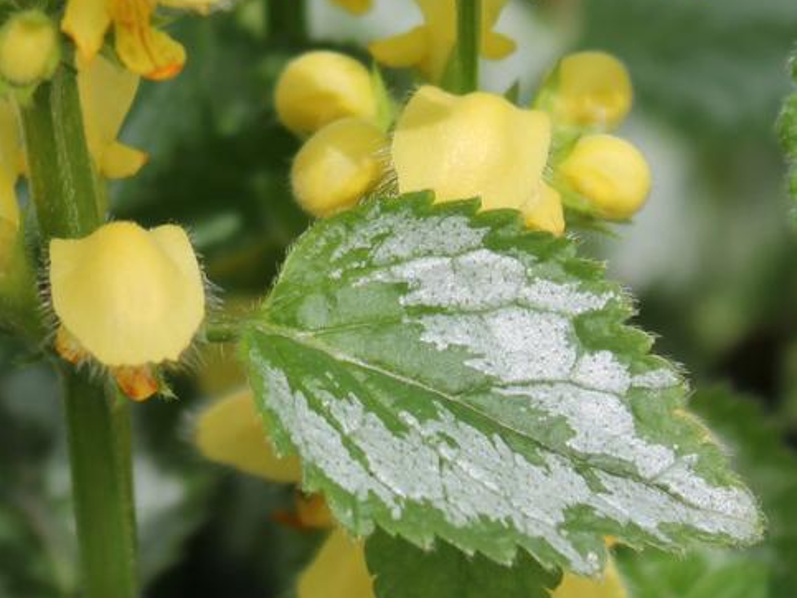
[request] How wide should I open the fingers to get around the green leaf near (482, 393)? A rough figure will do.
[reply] I'd put it at 0.03m.
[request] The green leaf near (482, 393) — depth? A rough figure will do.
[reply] Depth: 0.27m.
